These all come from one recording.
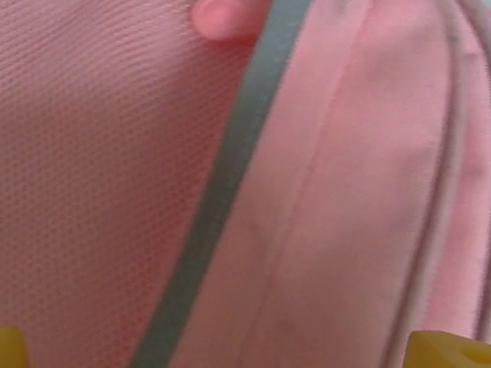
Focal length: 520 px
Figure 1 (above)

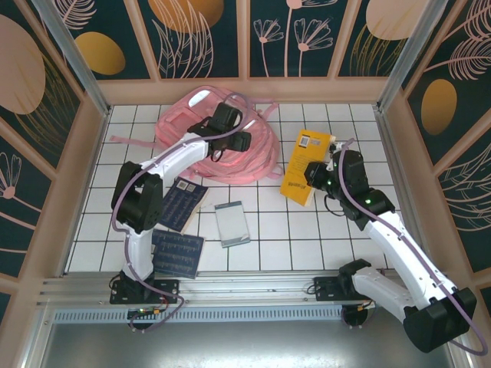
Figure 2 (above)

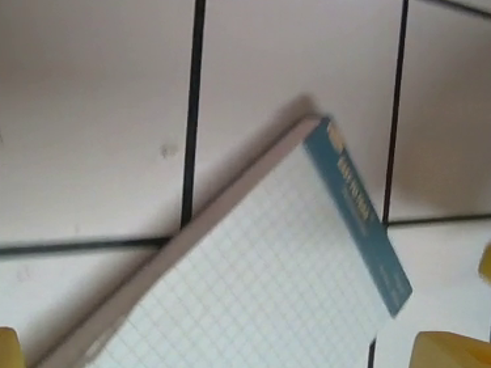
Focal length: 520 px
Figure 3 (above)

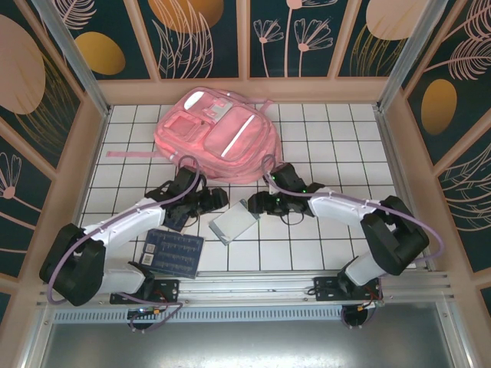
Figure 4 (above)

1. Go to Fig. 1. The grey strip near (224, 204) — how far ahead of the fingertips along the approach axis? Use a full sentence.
The axial distance from the jaws to the grey strip near (224, 204) is 32 mm.
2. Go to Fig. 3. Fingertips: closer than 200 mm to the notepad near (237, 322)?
Yes
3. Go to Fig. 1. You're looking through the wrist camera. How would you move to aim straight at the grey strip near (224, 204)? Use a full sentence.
Pointing the fingers straight at the grey strip near (224, 204) calls for a shift of 2 mm right and 12 mm up.
